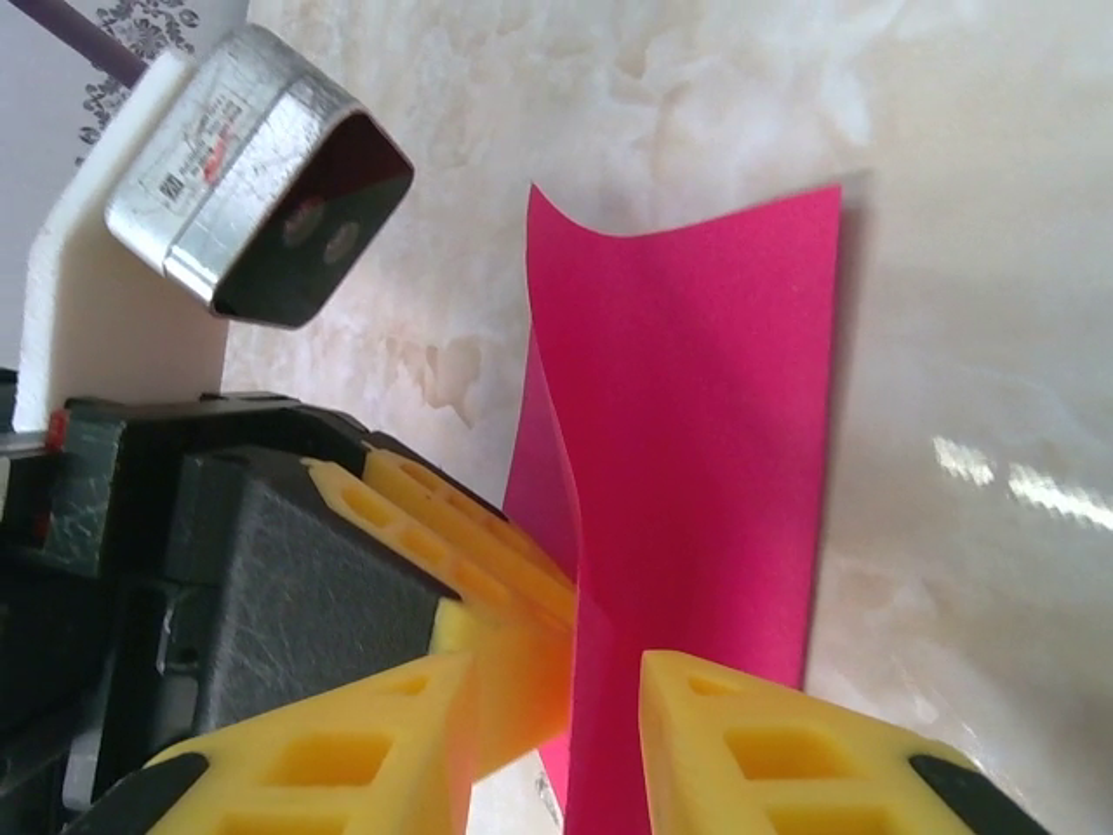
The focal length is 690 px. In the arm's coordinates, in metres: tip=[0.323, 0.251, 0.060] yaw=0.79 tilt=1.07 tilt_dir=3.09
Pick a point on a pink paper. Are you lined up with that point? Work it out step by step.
Pink paper: pixel (682, 348)
Spot straight below the gripper: (770, 663)
Offset right in the image ≈ -0.014 m
Offset up in the image ≈ 0.064 m
Image right, in the arm's axes = (cos(yaw), sin(yaw)) = (cos(0.79), sin(0.79)) = (0.704, 0.710)
Image up, in the arm's axes = (-sin(yaw), cos(yaw)) = (-0.710, 0.704)
Move = offset right × image right + offset up × image up = -0.014 × (0.704, 0.710) + 0.064 × (-0.710, 0.704) = (-0.055, 0.035) m
Goal = tip + move = (0.323, 0.251) + (-0.055, 0.035) = (0.268, 0.286) m
Length of the move = √((-0.055)² + 0.035²) = 0.065 m
Lined up (within 0.02 m)? 0.065 ≥ 0.02, so no
